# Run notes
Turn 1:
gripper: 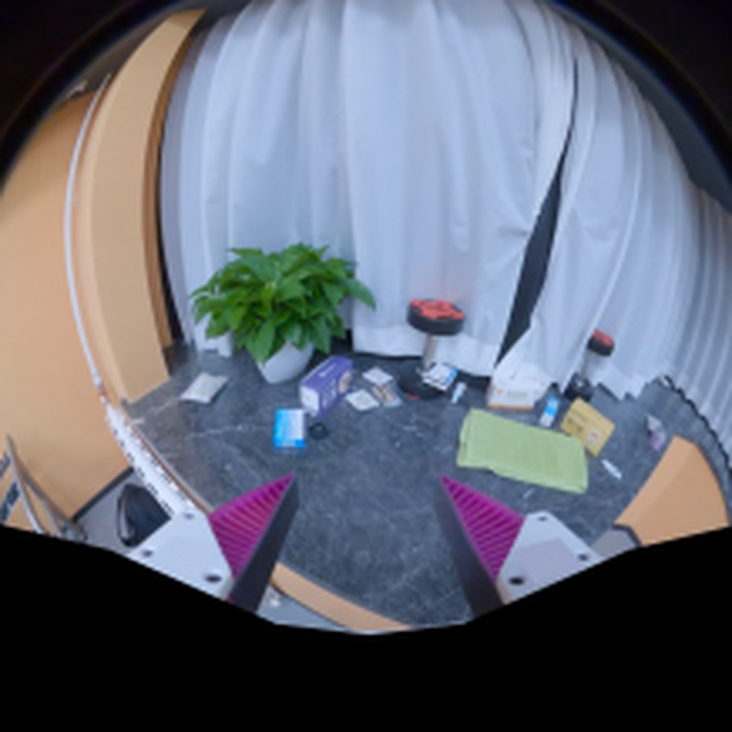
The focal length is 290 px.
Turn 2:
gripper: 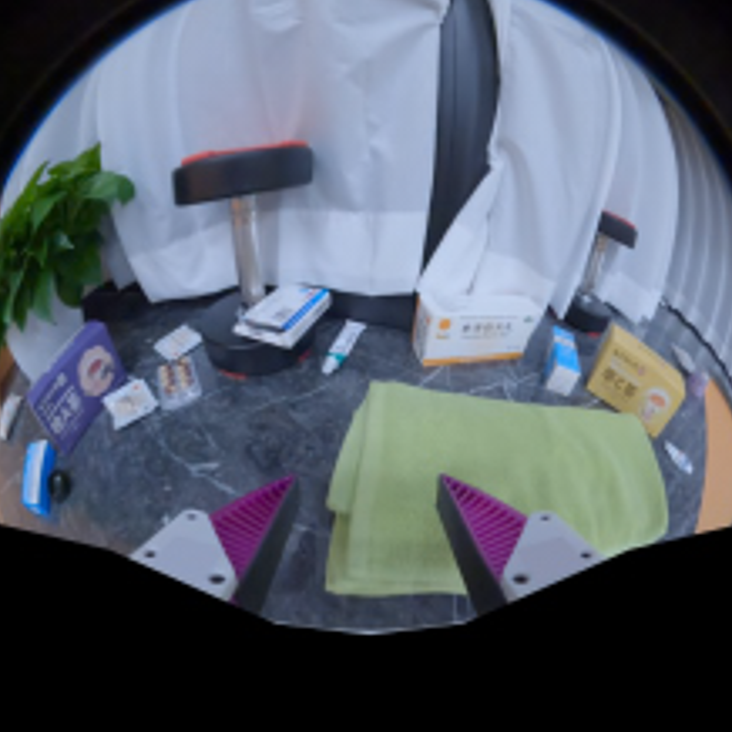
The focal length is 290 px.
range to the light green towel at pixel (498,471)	0.230 meters
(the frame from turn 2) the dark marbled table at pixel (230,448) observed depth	0.265 meters
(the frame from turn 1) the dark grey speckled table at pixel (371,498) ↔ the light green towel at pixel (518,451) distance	0.403 meters
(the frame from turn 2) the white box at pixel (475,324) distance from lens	0.344 meters
